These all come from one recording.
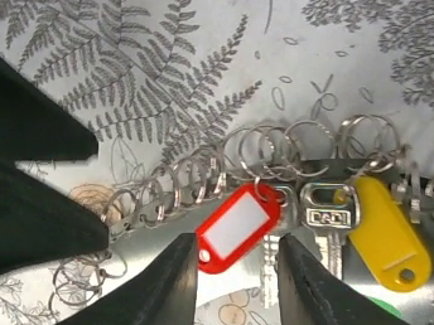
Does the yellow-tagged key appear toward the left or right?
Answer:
right
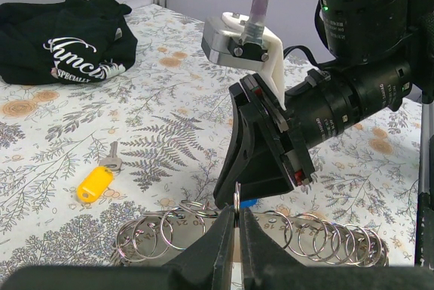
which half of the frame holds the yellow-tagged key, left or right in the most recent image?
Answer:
left
